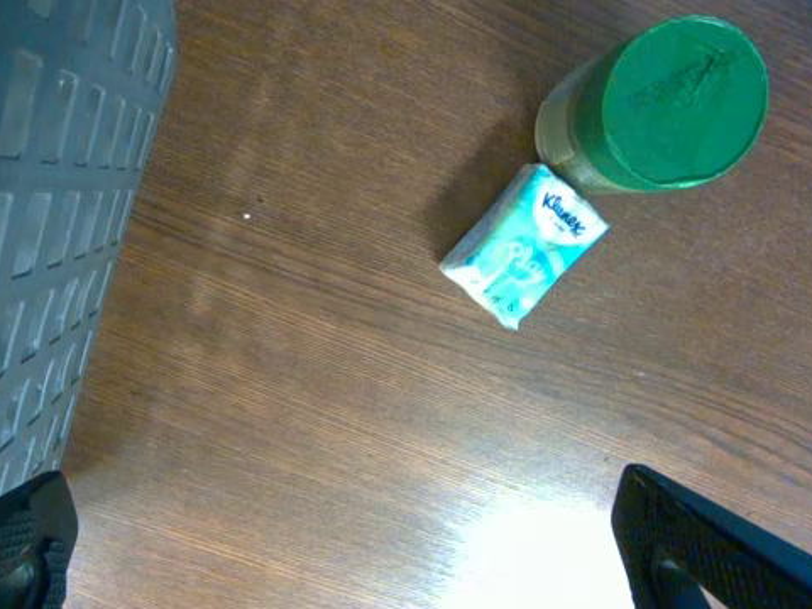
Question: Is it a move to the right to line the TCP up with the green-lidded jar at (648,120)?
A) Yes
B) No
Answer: A

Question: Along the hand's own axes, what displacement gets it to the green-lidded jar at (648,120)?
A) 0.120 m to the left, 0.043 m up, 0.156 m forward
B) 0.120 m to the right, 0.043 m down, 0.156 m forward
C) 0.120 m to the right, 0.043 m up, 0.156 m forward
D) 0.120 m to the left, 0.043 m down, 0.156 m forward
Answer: C

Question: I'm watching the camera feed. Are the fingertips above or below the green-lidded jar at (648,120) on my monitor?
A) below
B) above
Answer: A

